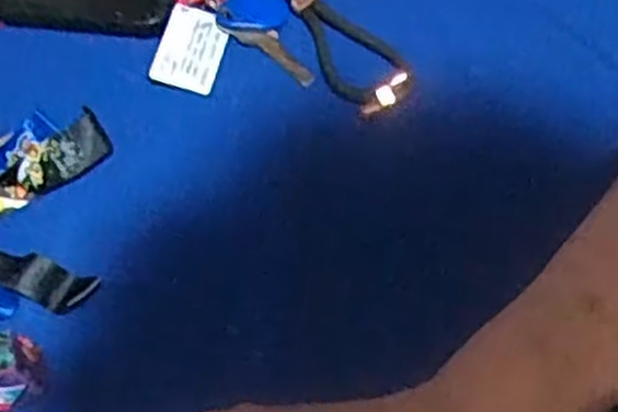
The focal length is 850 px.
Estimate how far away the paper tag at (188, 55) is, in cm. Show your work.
Edge pixels: (203, 9), (177, 89)
Actual size ≈ 4.2 cm
Size in the image = √((203 − 177)² + (89 − 9)²) = 84 px
Depth = focal length × actual size / size in the image = 850 × 4.2 / 84 = 42.5 cm
